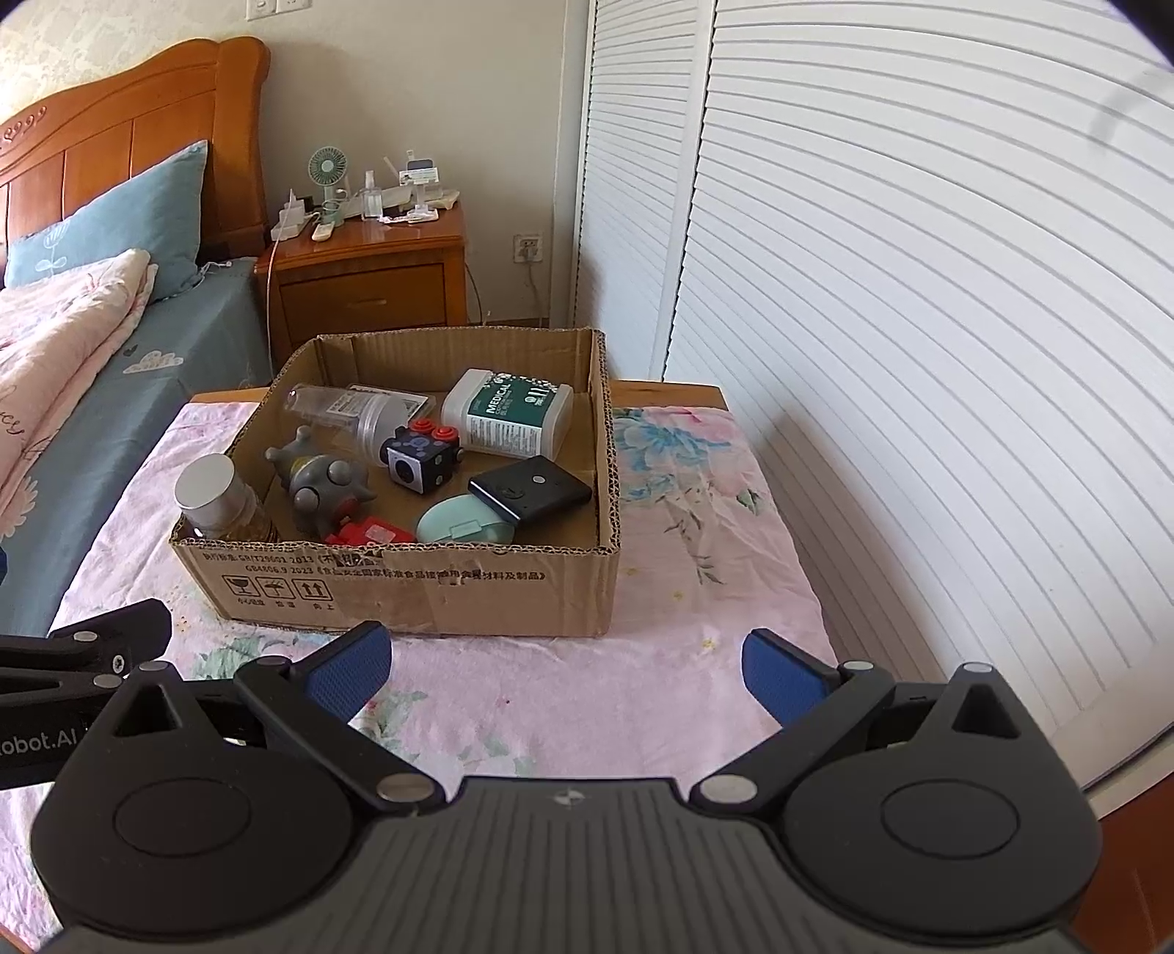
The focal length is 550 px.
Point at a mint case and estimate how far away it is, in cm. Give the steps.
Pixel: (463, 521)
Endpoints: (420, 518), (503, 519)
Apparent span = √((503 − 420)² + (519 − 518)²) = 83 px
Physical span ≈ 5.2 cm
Distance = focal length × physical span ÷ apparent span = 550 × 5.2 ÷ 83 = 34.5 cm
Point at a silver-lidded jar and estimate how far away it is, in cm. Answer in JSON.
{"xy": [213, 494], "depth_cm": 24.2}
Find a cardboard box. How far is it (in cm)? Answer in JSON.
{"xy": [412, 588], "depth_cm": 27.0}
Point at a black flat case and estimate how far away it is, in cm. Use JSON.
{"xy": [530, 488], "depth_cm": 34.1}
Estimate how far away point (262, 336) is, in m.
1.070
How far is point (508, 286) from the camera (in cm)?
155.4
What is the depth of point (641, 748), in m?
0.262
